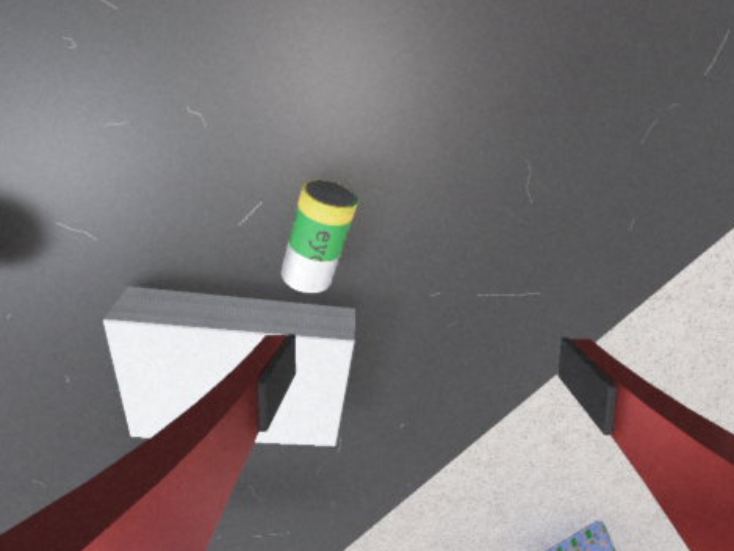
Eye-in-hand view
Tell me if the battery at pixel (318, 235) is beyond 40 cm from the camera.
No

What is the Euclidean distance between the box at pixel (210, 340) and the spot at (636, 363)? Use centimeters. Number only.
168.7

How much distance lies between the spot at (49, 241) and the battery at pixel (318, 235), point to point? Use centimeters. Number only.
14.1

